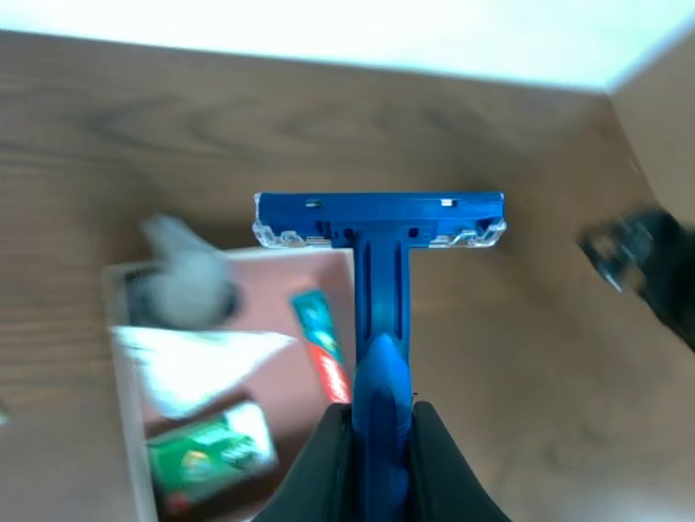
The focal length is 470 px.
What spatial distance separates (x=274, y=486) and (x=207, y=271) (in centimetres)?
21.5

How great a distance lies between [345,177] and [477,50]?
1.023 feet

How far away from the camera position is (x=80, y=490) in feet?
1.177

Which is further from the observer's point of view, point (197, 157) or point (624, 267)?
point (197, 157)

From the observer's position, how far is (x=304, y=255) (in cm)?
45.7

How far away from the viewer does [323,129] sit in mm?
577

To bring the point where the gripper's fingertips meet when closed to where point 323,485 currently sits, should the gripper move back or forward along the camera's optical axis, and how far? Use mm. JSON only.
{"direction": "back", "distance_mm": 27}

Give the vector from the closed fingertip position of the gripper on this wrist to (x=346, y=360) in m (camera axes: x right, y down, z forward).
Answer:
(-0.004, 0.060, 0.350)

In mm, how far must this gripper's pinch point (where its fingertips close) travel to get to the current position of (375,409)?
15

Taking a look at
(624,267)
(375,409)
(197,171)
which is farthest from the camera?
(197,171)

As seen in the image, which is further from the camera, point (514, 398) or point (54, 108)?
point (514, 398)

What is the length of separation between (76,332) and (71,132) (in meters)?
0.193

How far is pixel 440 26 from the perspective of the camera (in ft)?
2.019

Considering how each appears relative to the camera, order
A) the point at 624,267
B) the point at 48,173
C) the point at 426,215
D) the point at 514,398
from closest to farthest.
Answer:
1. the point at 426,215
2. the point at 624,267
3. the point at 48,173
4. the point at 514,398

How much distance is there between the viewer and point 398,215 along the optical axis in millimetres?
105

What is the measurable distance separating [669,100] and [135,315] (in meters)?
0.924

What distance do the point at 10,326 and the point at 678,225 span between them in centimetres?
52.4

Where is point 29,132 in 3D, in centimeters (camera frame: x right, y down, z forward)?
(-28.9, -11.7, 43.9)

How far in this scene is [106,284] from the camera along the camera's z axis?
418 mm

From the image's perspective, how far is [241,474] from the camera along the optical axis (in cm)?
37.8

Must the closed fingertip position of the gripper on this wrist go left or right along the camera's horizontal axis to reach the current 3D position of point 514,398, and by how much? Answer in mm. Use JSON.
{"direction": "right", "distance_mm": 195}

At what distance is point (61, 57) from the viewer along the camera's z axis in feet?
1.565

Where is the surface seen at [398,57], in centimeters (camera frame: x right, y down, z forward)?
(7.2, -28.3, 65.1)

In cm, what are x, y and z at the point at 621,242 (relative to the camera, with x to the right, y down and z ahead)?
(21.4, -1.4, 35.4)

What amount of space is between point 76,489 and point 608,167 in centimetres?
87.0

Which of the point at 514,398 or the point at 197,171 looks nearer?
the point at 197,171

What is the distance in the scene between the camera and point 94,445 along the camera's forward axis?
0.372 meters
